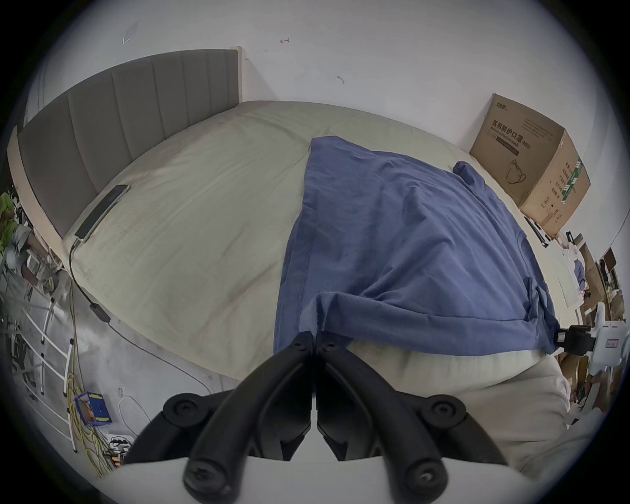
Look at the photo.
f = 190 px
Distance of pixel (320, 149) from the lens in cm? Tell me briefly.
Depth: 34.5 centimetres.
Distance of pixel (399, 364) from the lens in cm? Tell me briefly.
Depth: 14.1 centimetres.
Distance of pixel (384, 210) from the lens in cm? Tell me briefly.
Depth: 25.5 centimetres.
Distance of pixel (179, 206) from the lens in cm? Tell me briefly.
Depth: 23.2 centimetres.
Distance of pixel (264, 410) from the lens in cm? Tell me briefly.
Depth: 4.6 centimetres.
